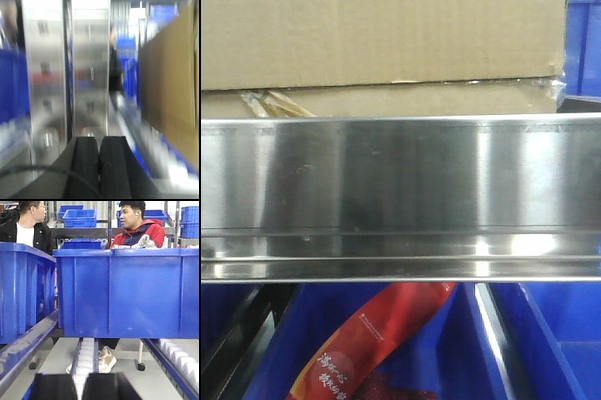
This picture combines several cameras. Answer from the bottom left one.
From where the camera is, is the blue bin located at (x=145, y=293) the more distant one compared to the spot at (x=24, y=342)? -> Yep.
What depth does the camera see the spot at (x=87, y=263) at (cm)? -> 66.2
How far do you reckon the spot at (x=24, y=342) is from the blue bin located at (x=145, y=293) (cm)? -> 26.1
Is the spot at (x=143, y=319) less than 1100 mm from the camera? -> Yep.
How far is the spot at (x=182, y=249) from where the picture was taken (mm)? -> 659
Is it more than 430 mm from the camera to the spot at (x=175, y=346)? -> Yep.
